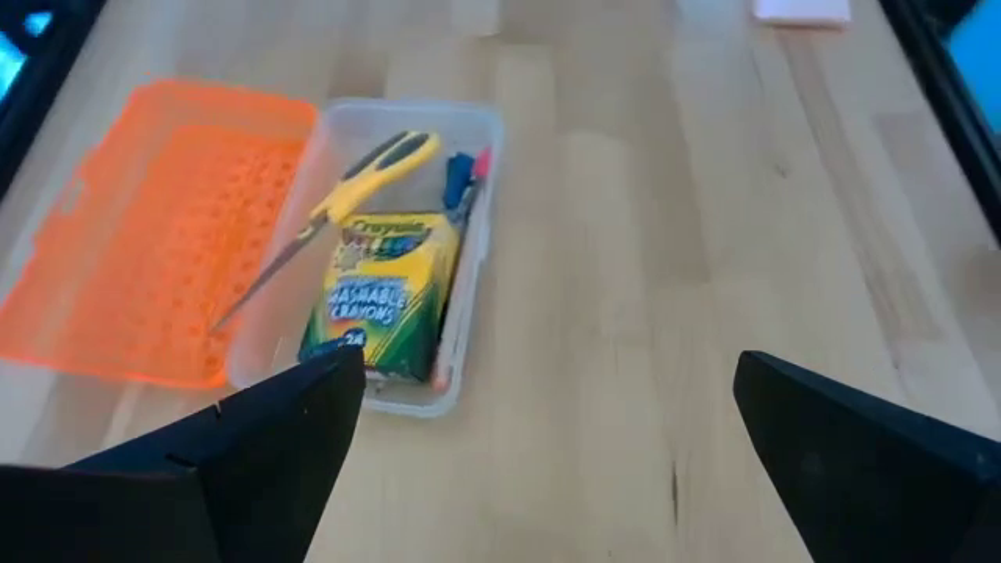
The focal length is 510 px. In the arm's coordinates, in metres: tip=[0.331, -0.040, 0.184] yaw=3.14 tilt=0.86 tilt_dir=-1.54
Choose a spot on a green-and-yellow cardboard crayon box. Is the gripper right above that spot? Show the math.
Green-and-yellow cardboard crayon box: pixel (387, 279)
Where the gripper would land: (538, 494)
Gap right in the image: about -0.084 m
Gap up in the image: about 0.110 m
Image right, in the arm's axes = (cos(yaw), sin(yaw)) = (cos(3.14), sin(3.14)) = (-1.000, 0.002)
Image up, in the arm's axes = (-sin(yaw), cos(yaw)) = (-0.002, -1.000)
Move = gap right * image right + gap up * image up = -0.084 * (-1.000, 0.002) + 0.110 * (-0.002, -1.000) = (0.084, -0.110) m
New position = tip + move = (0.331, -0.040) + (0.084, -0.110) = (0.415, -0.150) m
Length of the move = sqrt(0.084^2 + (-0.110)^2) = 0.138 m
Lined up (within 0.02 m)? 0.138 >= 0.02, so no
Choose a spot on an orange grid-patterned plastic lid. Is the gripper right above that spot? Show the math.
Orange grid-patterned plastic lid: pixel (147, 257)
Where the gripper would land: (538, 494)
Gap right in the image: about -0.264 m
Gap up in the image: about 0.152 m
Image right, in the arm's axes = (cos(yaw), sin(yaw)) = (cos(3.14), sin(3.14)) = (-1.000, 0.002)
Image up, in the arm's axes = (-sin(yaw), cos(yaw)) = (-0.002, -1.000)
Move = gap right * image right + gap up * image up = -0.264 * (-1.000, 0.002) + 0.152 * (-0.002, -1.000) = (0.264, -0.153) m
New position = tip + move = (0.331, -0.040) + (0.264, -0.153) = (0.595, -0.193) m
Length of the move = sqrt(0.264^2 + (-0.153)^2) = 0.305 m
Lined up (within 0.02 m)? 0.305 >= 0.02, so no
